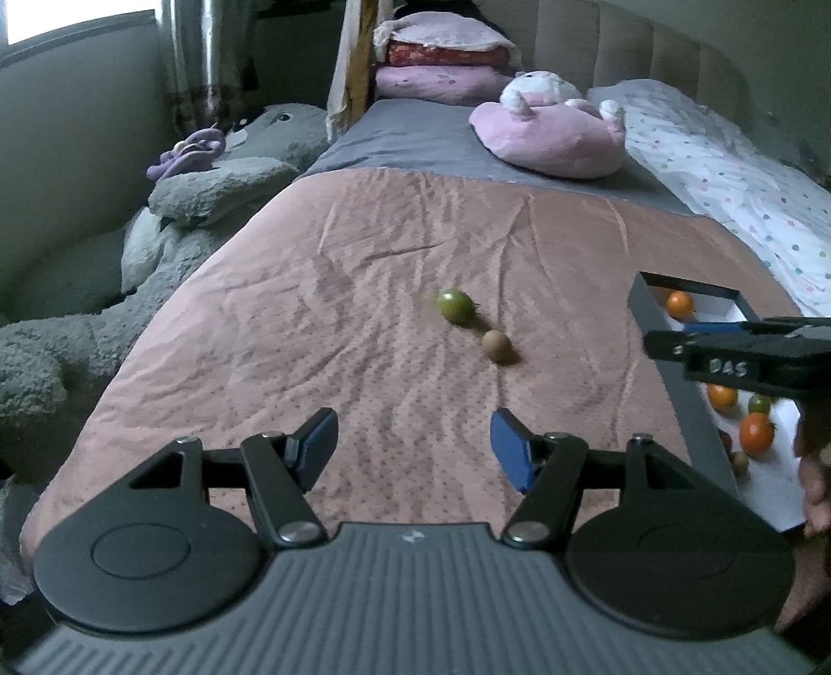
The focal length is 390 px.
Pushed sideways the long way to the frame's border, which border does the pink plush cushion at (561, 142) hit, left or right? Answer: left
Suppose the pink plush cushion at (561, 142) gets flicked horizontally so it crosses the whole picture before leaving. Does it go right or left? Answer: left
